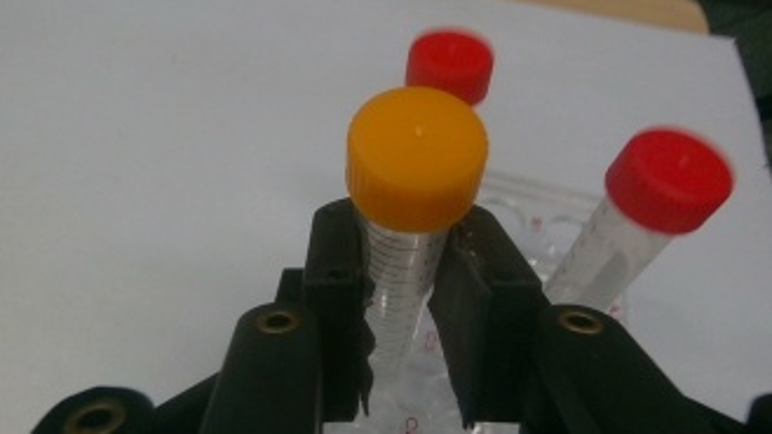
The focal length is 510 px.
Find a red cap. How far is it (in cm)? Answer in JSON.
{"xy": [669, 177], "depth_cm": 9.9}
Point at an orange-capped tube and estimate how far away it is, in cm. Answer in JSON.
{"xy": [416, 139], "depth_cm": 6.1}
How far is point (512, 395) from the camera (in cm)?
7.9
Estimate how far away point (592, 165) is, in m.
0.275
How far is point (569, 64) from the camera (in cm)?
32.9
